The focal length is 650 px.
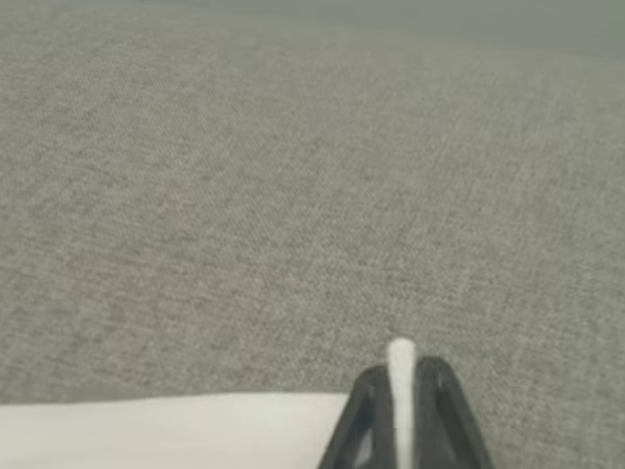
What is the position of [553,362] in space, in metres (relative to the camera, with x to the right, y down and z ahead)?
(0.036, 0.019, 0.092)

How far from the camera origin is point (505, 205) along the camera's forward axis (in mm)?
118

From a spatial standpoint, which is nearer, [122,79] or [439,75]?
[439,75]

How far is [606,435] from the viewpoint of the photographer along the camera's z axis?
0.082 metres

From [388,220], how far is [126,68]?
0.094 m

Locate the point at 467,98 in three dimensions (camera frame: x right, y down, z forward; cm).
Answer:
(3.4, -3.0, 14.4)

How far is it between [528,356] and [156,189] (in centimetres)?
8.4

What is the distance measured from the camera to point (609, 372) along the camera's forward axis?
0.291 ft

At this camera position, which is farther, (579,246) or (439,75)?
(439,75)

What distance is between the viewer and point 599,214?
112mm

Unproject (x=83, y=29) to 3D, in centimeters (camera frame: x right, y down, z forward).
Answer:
(-6.5, -5.8, 20.4)

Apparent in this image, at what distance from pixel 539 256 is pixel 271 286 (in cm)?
4.7

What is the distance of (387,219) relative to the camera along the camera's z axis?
0.397 ft

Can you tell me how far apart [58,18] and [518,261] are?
166 millimetres

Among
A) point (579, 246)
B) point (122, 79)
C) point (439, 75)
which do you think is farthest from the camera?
point (122, 79)

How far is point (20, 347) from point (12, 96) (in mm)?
88

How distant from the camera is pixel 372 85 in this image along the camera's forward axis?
15.4 centimetres

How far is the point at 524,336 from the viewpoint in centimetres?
9.6

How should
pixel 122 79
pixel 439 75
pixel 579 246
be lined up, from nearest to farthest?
1. pixel 579 246
2. pixel 439 75
3. pixel 122 79

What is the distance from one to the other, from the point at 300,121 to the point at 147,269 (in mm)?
49

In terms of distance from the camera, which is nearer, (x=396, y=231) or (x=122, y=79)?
(x=396, y=231)

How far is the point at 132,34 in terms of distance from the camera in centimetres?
19.7

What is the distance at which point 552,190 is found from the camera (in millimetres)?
118
